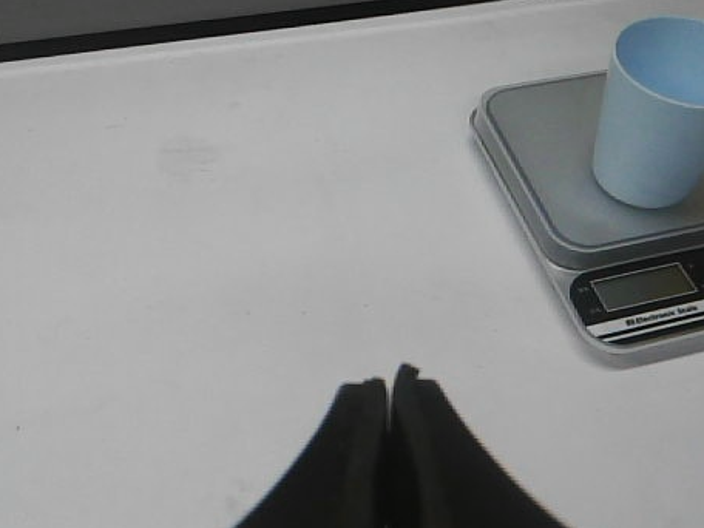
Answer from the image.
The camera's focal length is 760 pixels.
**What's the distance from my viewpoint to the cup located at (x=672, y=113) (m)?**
0.359 m

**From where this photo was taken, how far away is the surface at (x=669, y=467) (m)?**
0.363 m

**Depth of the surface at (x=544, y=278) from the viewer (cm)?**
43.8 cm

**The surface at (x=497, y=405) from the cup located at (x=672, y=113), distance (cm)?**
16.7 cm

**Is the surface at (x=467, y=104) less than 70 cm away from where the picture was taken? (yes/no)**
Yes

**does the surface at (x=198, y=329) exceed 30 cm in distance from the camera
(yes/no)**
Yes

